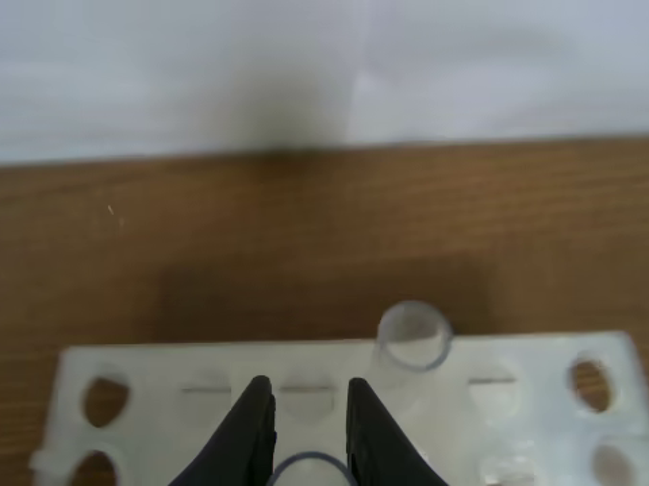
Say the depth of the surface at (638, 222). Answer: About 273 millimeters from the camera.
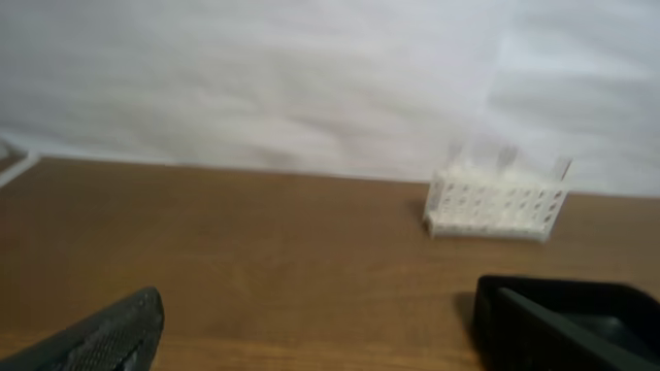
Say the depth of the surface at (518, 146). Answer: About 624 millimeters from the camera.
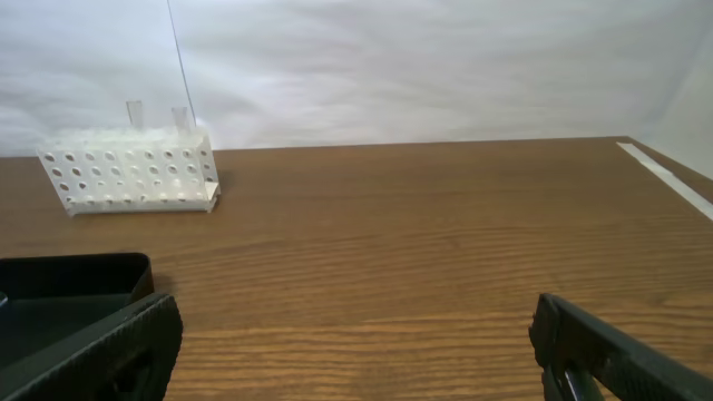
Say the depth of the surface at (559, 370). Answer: About 82 millimeters from the camera.
